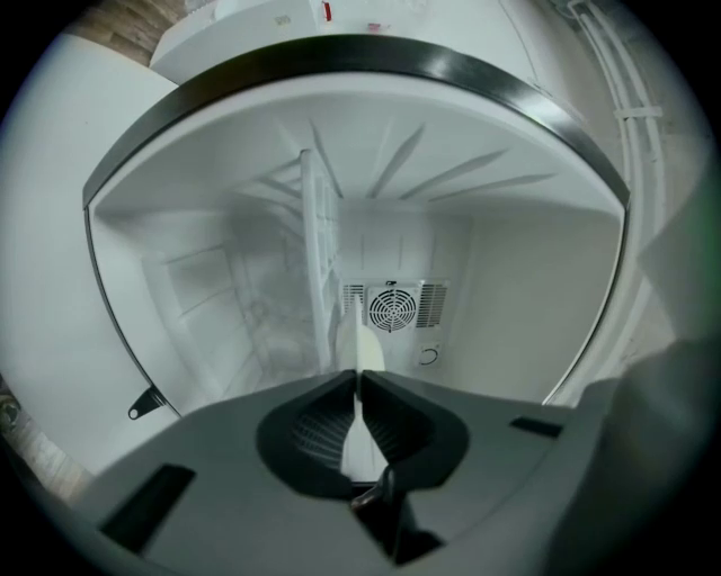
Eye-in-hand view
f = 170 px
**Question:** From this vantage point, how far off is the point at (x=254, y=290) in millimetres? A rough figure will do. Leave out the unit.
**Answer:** 263

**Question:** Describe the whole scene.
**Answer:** A wide-angle view looks into a mostly empty white compartment, like the inside of a refrigerator, with a vented panel at the far end. Dark gripper fingers reach in from the bottom around a pale, elongated object. Pale pipes run along a wall at the upper right, and a bit of wood-look floor shows at the upper left.

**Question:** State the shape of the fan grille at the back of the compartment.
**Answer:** The fan grille is round.

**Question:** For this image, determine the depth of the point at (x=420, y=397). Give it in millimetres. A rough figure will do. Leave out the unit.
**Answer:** 64

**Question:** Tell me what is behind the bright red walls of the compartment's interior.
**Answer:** The compartment's interior walls are white, not bright red, and what lies behind them can't be seen.

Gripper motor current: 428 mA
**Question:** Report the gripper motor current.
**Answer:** The gripper motor current is 428 mA.

